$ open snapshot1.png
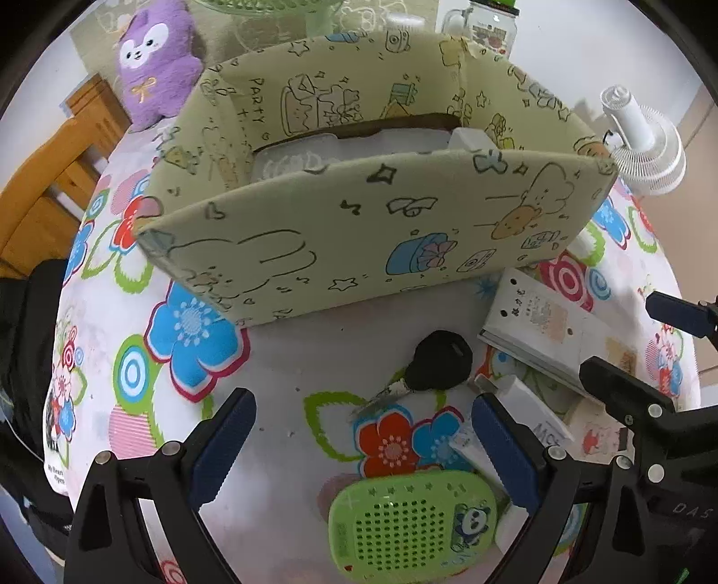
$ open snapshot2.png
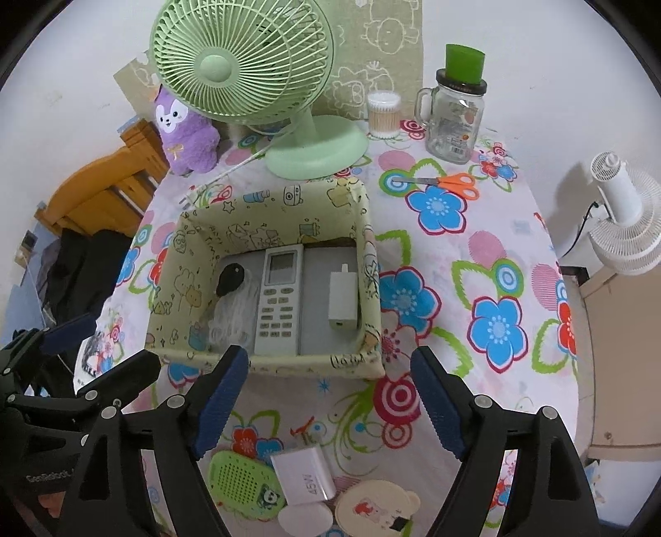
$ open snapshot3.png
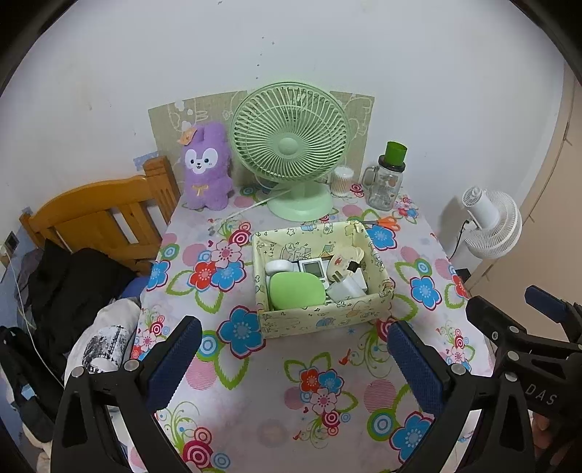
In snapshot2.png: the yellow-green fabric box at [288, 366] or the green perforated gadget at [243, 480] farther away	the green perforated gadget
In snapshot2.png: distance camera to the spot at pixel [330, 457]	204mm
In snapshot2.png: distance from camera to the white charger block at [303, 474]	179mm
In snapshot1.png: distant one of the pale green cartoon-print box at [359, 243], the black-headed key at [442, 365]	the black-headed key
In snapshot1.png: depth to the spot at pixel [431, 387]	137mm
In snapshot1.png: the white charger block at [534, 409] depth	110mm
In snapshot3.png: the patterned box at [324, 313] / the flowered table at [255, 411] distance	185mm
